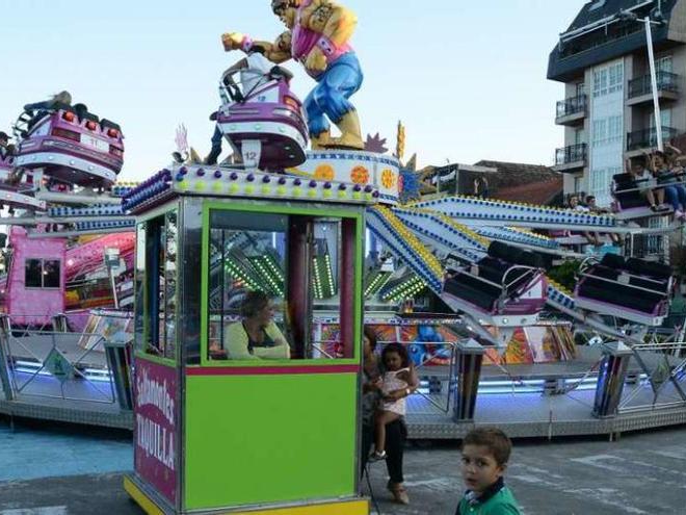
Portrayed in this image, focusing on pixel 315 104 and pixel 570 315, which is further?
pixel 315 104

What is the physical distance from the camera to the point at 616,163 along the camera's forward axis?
149ft

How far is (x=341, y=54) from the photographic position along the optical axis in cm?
1456

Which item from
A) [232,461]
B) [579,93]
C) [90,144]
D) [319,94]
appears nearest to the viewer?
[232,461]

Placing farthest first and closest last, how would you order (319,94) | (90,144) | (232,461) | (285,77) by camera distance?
(319,94) → (90,144) → (285,77) → (232,461)

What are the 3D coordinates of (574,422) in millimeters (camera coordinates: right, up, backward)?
(2637, -1885, -9775)

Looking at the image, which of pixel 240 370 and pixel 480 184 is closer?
pixel 240 370

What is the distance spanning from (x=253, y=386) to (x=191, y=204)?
128 centimetres

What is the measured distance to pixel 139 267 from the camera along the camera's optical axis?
680 cm

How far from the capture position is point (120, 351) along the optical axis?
931 cm

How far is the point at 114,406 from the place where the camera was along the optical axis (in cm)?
952

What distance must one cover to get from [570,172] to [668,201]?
3680 cm

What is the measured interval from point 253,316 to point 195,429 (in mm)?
915

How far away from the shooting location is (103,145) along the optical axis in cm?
1212

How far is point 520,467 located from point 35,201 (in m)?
7.99

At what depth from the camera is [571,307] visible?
12220 mm

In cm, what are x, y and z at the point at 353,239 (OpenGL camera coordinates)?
(8, 13, -620)

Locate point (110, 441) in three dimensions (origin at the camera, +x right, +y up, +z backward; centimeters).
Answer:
(-255, -202, -935)

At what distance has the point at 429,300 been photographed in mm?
39208

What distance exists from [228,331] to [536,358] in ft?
33.4

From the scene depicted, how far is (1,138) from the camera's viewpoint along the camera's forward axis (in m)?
14.7

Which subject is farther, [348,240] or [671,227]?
[671,227]

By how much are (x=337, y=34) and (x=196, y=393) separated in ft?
33.0
